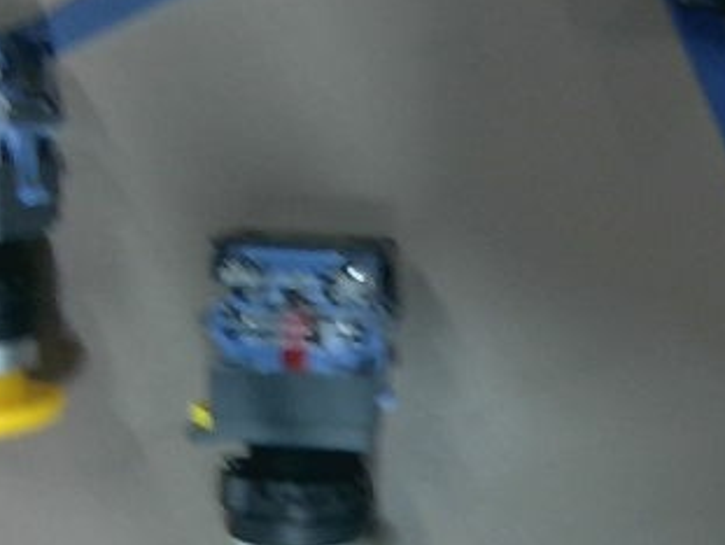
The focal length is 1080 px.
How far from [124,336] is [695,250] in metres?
0.127

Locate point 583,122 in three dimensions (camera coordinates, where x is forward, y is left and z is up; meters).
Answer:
(0.225, -0.047, 0.032)

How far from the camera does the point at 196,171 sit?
0.778 ft

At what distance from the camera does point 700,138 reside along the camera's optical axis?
22.2 centimetres

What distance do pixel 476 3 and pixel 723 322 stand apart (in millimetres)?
86

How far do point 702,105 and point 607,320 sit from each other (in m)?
0.049

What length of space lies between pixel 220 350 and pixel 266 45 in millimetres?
65

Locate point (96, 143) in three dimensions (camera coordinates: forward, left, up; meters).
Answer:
(0.238, 0.057, 0.028)

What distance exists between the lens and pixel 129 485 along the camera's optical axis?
0.254 metres

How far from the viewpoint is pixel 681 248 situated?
0.744 ft

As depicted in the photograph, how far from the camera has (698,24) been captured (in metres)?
0.218

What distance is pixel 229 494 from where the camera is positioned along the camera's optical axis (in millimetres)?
228

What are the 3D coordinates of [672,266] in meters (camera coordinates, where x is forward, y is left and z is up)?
(0.228, -0.066, 0.001)

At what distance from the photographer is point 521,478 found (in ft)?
0.780

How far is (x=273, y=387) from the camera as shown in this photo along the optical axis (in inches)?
8.84

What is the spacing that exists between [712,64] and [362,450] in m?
0.109

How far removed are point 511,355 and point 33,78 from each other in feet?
0.382

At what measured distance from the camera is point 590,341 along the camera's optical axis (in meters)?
0.232
